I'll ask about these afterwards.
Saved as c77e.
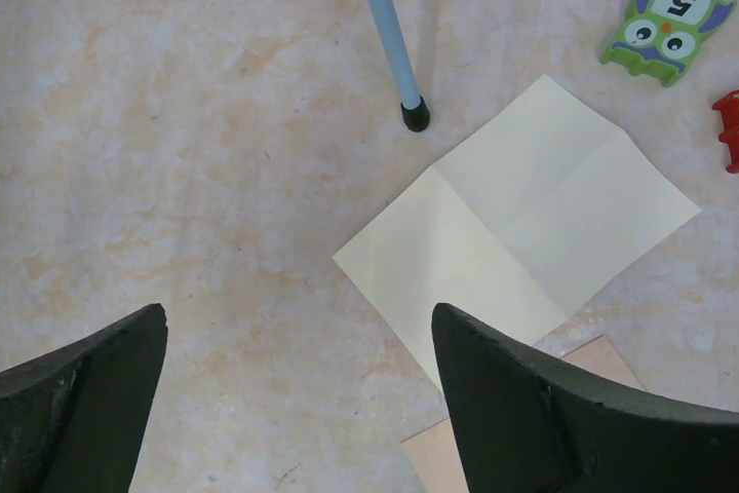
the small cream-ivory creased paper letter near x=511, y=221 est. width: 0.144 metres
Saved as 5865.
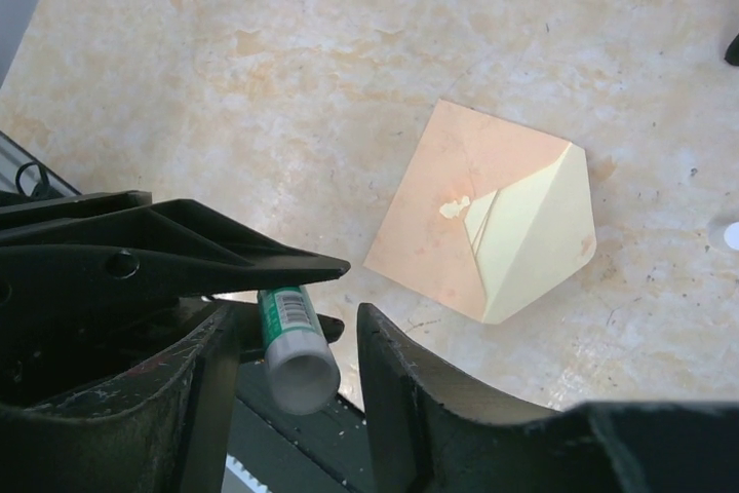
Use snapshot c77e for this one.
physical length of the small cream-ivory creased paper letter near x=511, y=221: 0.212 metres
